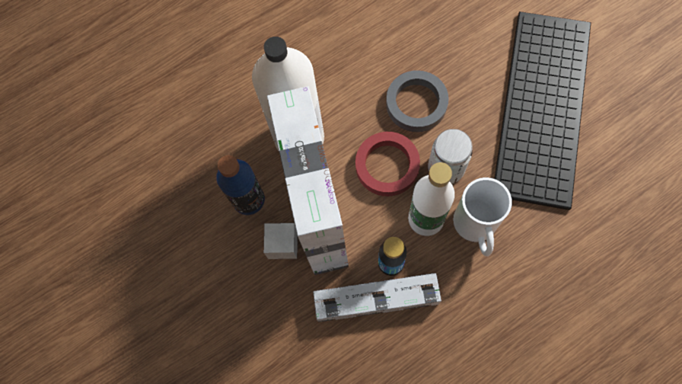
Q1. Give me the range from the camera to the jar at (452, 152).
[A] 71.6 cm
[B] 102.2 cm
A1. B

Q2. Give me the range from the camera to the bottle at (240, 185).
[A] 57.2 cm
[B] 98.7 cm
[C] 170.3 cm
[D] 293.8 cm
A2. B

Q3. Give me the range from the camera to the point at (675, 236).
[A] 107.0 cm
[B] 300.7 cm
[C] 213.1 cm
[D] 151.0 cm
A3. A

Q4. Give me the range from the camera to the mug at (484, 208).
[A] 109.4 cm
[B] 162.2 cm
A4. A

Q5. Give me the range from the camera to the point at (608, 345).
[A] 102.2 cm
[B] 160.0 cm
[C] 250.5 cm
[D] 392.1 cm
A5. A

